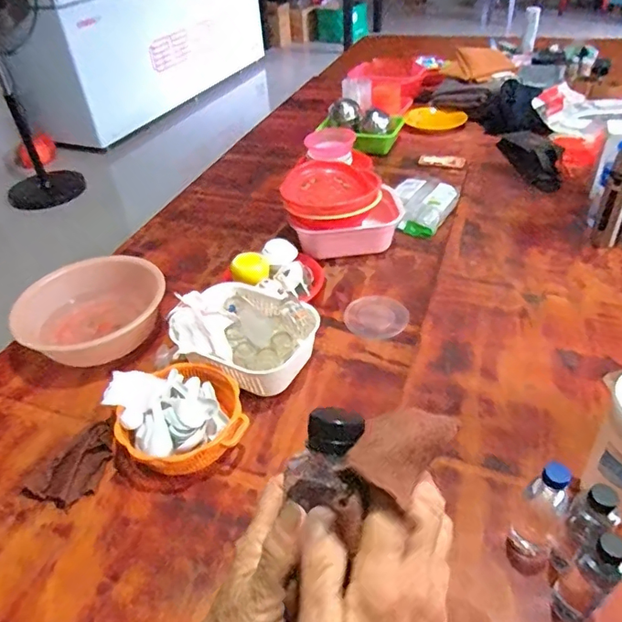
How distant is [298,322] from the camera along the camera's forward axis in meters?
1.04

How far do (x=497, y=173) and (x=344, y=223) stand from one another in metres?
0.72

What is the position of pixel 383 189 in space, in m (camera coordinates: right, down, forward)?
(0.193, -0.321, 1.365)

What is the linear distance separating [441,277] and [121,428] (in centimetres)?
80.5

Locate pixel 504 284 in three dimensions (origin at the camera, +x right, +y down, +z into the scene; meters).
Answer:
(0.469, -0.065, 1.248)

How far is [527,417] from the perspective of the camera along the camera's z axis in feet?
3.15

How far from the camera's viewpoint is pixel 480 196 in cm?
156.9

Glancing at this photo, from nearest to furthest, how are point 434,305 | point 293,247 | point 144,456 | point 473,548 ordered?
point 473,548 → point 144,456 → point 434,305 → point 293,247

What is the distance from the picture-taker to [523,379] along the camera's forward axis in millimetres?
1020

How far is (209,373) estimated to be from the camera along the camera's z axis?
0.99m

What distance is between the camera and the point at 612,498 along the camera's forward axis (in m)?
0.62

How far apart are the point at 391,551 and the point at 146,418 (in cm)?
75.9

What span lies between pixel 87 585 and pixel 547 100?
1.92 metres

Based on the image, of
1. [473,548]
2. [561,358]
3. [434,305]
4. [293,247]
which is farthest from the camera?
[293,247]

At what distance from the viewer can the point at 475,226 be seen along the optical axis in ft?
4.69

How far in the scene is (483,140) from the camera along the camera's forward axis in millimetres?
1933

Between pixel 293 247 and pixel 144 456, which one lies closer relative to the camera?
pixel 144 456

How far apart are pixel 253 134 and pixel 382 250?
3.945 feet

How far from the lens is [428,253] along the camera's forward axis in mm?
1357

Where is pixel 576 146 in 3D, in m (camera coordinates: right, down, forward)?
(0.850, -0.525, 1.648)

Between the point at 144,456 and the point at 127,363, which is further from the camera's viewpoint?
the point at 127,363

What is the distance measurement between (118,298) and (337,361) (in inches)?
22.31

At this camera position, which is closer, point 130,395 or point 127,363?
point 130,395
